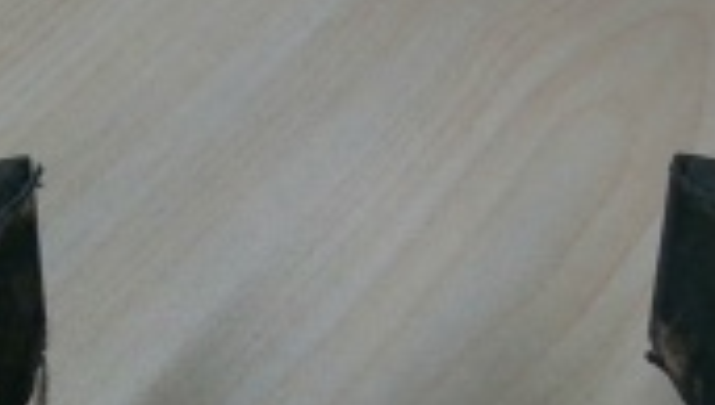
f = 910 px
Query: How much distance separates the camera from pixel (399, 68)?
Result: Roughly 15.0 centimetres
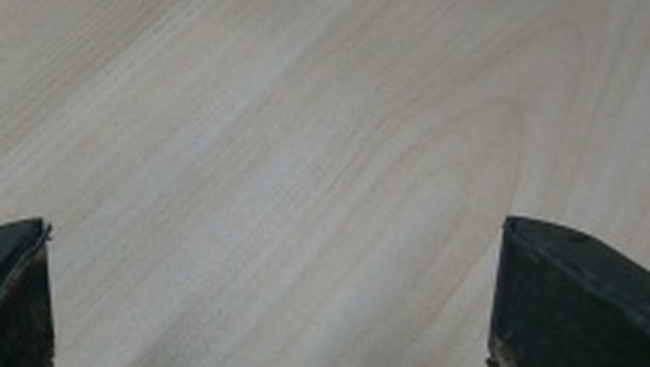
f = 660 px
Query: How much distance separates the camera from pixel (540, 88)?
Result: Roughly 16.2 centimetres
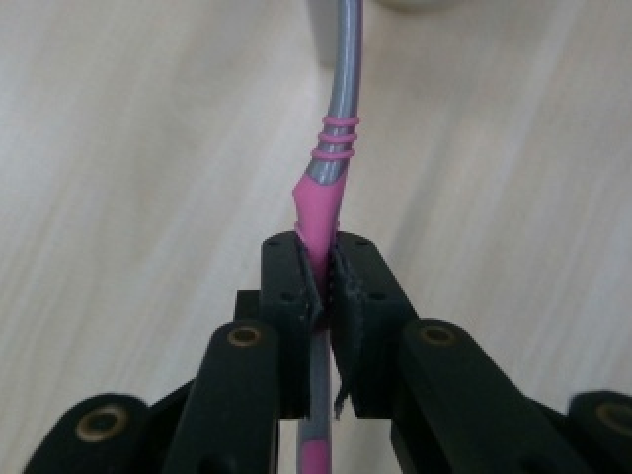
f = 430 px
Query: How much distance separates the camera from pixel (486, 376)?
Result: Roughly 6.2 centimetres
